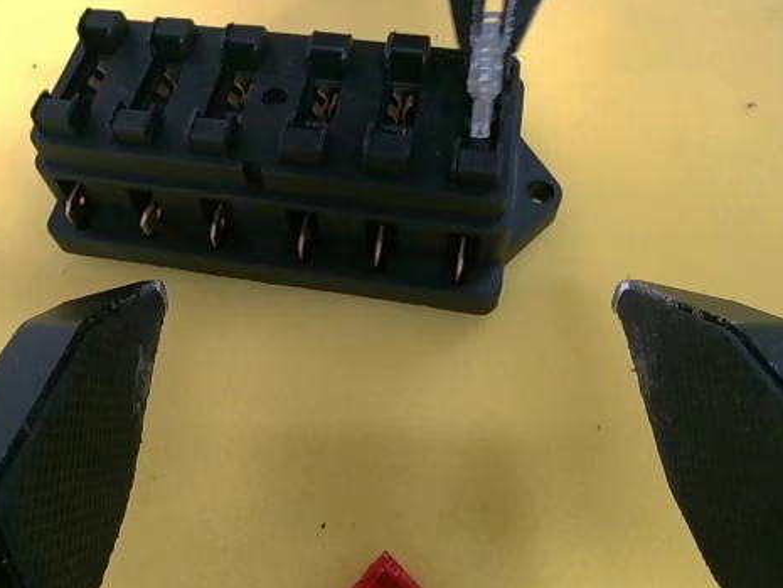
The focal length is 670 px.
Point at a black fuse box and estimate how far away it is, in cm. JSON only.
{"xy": [315, 160], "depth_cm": 12.3}
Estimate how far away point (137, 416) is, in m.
0.092
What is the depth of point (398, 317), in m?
0.144
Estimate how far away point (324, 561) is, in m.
0.121
